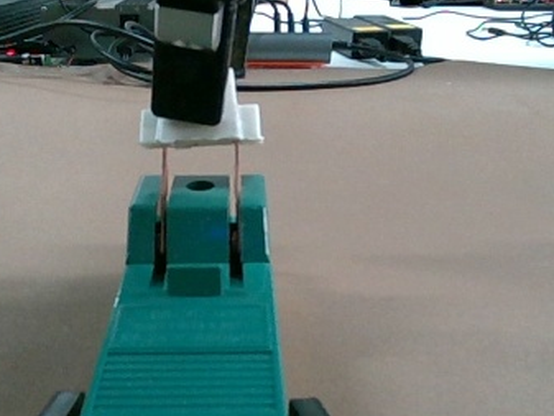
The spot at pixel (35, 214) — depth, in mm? 291
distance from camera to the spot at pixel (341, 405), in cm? 17.6
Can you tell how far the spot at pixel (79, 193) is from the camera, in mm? 318
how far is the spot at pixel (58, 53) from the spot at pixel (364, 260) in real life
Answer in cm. 49.7
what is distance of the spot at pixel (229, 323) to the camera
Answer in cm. 15.8
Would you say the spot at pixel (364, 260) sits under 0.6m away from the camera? yes
